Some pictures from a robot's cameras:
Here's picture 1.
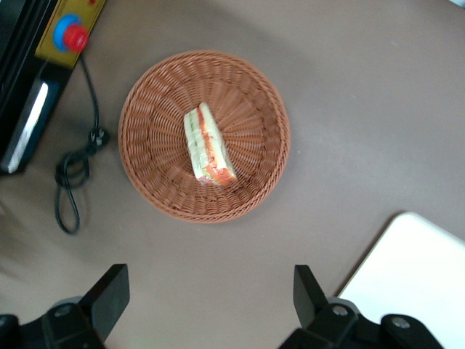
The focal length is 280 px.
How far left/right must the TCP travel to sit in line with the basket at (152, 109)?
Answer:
Left: 5.3 inches
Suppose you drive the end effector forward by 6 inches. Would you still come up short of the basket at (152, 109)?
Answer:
Yep
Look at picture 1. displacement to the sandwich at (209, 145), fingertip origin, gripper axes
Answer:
Left: 1.0 inches; up: 2.2 inches; forward: 11.1 inches
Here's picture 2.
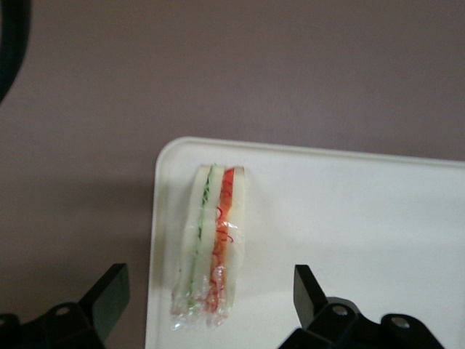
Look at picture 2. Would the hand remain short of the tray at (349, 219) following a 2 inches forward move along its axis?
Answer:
Yep
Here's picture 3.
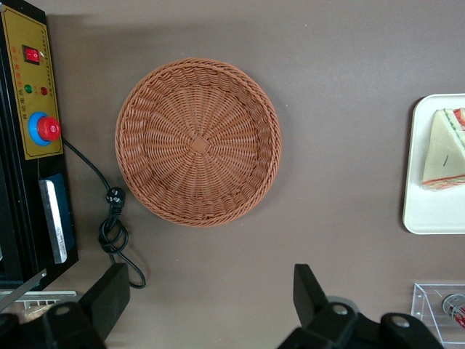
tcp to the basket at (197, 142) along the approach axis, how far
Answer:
15.0 inches
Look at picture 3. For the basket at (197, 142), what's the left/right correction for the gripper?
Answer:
Left: 2.1 inches
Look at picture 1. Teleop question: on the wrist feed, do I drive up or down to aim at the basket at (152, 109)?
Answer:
Up
